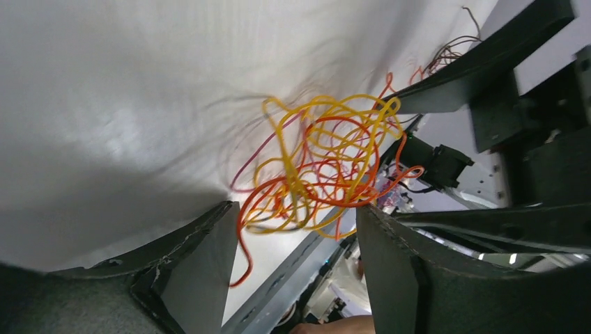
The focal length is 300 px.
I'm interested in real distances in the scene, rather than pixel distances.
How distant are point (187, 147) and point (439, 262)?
0.084 metres

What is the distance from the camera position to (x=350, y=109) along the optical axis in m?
0.211

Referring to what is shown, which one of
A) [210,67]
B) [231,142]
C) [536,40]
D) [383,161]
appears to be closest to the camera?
[210,67]

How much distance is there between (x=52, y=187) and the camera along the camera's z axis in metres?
0.071

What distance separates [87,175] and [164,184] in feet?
0.091

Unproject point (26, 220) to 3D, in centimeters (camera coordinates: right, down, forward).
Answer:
(-6.5, 1.4, 7.0)

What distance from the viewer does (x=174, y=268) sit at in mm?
70

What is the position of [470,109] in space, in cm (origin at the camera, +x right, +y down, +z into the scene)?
(13.8, -4.4, 24.0)

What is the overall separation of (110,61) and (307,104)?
4.13 inches

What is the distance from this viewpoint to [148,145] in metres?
0.088

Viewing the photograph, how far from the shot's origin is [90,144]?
0.073m

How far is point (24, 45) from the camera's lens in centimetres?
5.3

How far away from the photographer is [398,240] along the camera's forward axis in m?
0.089

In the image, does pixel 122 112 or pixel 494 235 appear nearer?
pixel 122 112

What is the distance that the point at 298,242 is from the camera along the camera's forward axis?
0.368 m

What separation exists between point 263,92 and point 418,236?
79 millimetres

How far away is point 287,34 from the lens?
0.113 m

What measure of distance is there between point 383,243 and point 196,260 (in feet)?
0.188

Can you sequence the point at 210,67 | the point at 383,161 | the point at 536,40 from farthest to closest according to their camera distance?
the point at 383,161, the point at 536,40, the point at 210,67

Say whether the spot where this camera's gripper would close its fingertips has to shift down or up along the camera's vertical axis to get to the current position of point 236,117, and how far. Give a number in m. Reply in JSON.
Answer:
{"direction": "up", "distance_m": 0.037}

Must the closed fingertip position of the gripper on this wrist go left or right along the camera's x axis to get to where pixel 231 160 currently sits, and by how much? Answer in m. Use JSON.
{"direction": "left", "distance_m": 0.028}

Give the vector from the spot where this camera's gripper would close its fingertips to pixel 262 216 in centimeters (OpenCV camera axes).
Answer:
(-2.4, 1.7, 5.5)

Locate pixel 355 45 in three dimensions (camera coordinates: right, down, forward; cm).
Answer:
(3.2, -6.8, 17.0)

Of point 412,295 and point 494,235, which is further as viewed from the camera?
point 494,235

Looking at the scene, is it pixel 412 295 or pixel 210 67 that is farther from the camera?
pixel 210 67

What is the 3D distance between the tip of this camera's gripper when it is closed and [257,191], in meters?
0.029

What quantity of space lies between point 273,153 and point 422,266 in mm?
106
